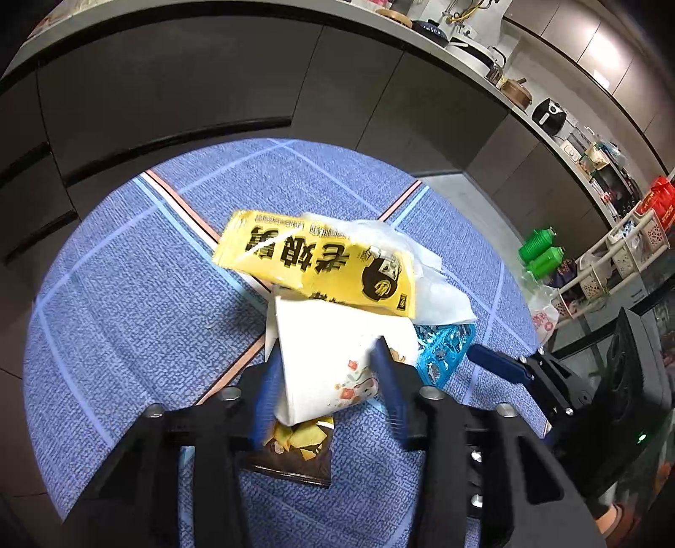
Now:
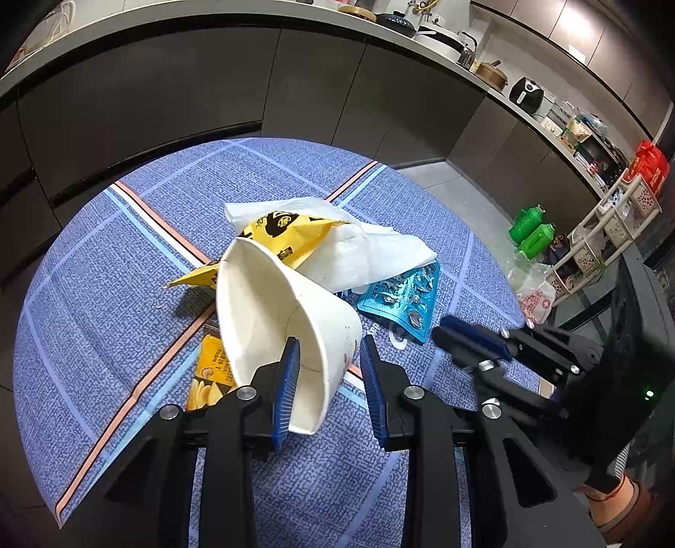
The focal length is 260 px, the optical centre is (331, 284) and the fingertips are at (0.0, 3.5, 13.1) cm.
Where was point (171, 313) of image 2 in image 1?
[223, 335]
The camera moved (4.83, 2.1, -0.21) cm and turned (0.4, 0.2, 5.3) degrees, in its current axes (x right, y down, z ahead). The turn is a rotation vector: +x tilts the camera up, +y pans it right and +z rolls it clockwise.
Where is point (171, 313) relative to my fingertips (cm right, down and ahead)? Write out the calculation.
Same point in image 1: (223, 335)
Lens distortion: too large to triangulate
Depth ≈ 16.5 cm
Right of the camera ≈ -11.8 cm
Down from the camera ≈ 2.2 cm
Offset = (right, down, depth) - fingertips = (-11.8, 2.2, 16.5) - (0.0, 3.5, 13.1) = (-11.8, -1.3, 3.4) cm
Between the fingers? no
